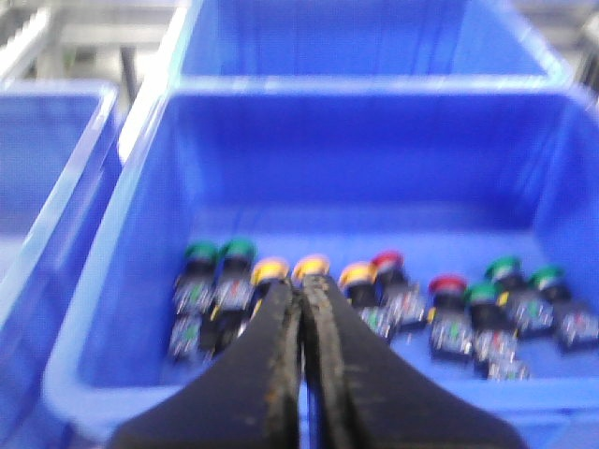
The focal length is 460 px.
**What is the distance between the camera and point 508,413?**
243 mm or so.

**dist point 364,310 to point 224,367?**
About 364 mm.

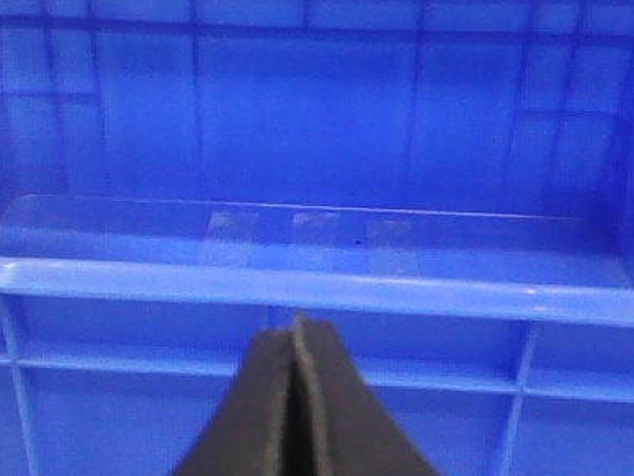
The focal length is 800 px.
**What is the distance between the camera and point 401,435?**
87 mm or so.

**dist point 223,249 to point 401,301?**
About 313 mm.

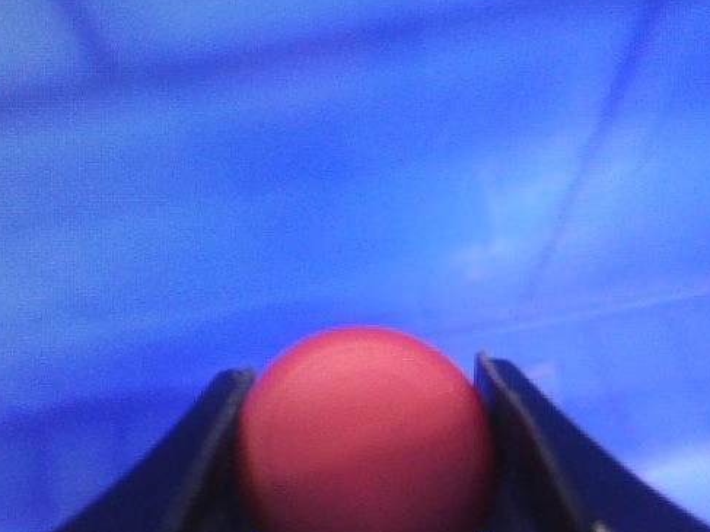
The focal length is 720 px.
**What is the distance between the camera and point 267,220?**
126 mm or so.

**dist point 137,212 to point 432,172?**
About 49 mm.

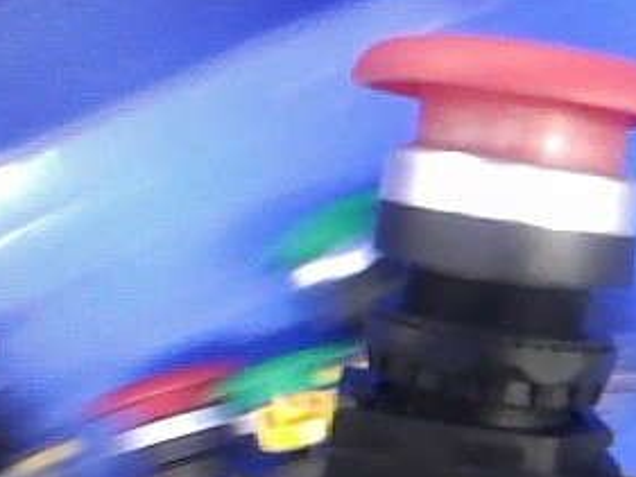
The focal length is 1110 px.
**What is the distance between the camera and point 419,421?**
109 mm or so.

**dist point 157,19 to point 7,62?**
About 47 mm.

